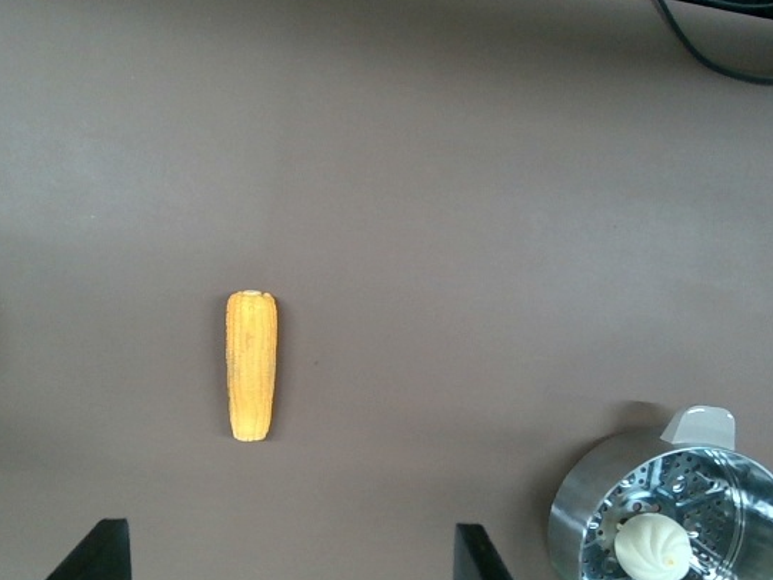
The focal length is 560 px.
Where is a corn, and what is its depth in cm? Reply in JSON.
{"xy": [252, 307], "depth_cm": 54.8}
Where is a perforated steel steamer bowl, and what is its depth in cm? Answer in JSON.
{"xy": [683, 475], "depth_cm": 63.2}
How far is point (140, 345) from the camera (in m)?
0.590
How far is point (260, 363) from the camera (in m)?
0.555
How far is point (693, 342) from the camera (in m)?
0.620
